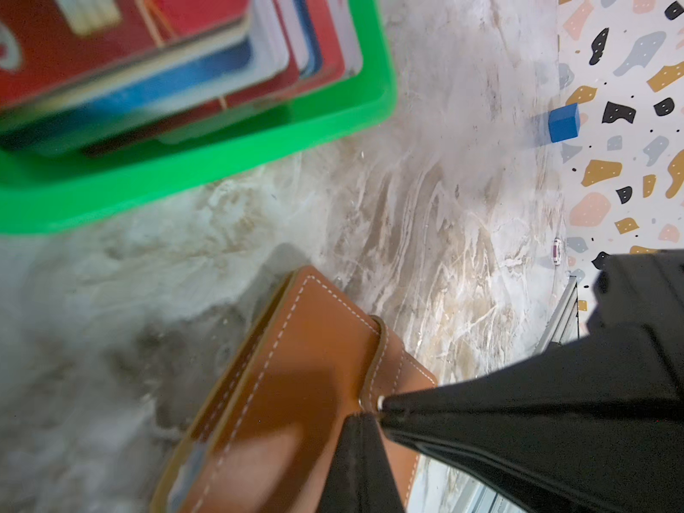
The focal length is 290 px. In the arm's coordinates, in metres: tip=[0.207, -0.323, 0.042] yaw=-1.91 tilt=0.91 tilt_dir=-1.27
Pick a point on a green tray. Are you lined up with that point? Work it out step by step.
Green tray: pixel (57, 201)
Spot straight below the gripper: (332, 424)
Error right in the image ≈ -0.068 m
Error up in the image ≈ 0.058 m
Image right, in the arm's axes = (cos(yaw), sin(yaw)) = (cos(-1.91), sin(-1.91)) = (-0.333, -0.943)
Image up, in the arm's axes = (-sin(yaw), cos(yaw)) = (0.943, -0.333)
Move = error right × image right + error up × image up = -0.068 × (-0.333, -0.943) + 0.058 × (0.943, -0.333) = (0.077, 0.045) m
Goal = tip + move = (0.207, -0.323) + (0.077, 0.045) = (0.284, -0.278) m
Distance to move = √(0.077² + 0.045²) = 0.089 m
Lined up (within 0.02 m)? 0.089 ≥ 0.02, so no
